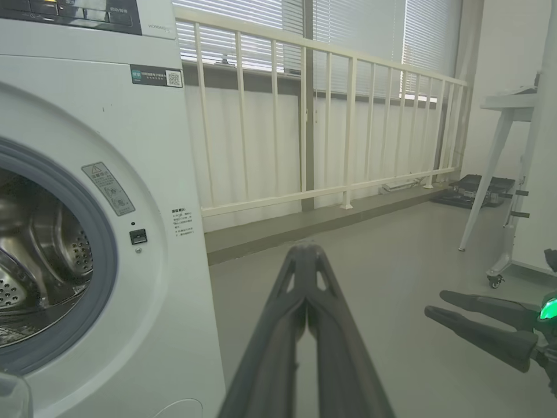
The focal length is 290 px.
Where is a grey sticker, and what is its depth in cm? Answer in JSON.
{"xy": [96, 170], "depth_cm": 37.3}
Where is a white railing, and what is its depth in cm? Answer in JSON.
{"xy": [433, 166], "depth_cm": 235.2}
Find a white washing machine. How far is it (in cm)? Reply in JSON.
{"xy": [114, 280], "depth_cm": 41.8}
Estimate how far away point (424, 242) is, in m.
1.530
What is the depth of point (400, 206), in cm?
201.2
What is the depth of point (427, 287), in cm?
112.3
